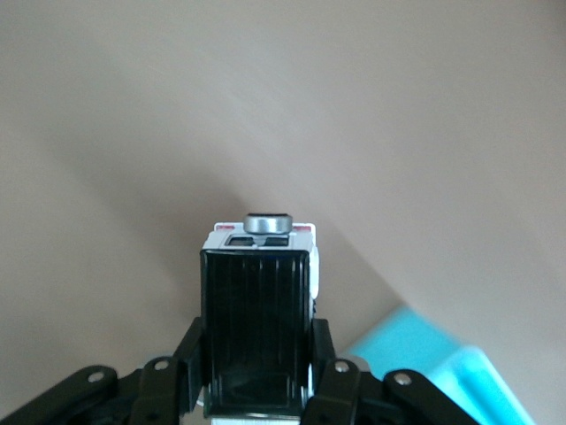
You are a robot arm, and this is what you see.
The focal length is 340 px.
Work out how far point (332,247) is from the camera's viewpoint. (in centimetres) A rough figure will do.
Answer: Somewhere near 33 centimeters.
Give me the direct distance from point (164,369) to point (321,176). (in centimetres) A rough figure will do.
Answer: roughly 23 centimeters
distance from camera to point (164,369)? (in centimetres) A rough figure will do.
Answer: Maybe 11 centimeters.
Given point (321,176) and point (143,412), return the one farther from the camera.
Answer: Point (321,176) is more distant.
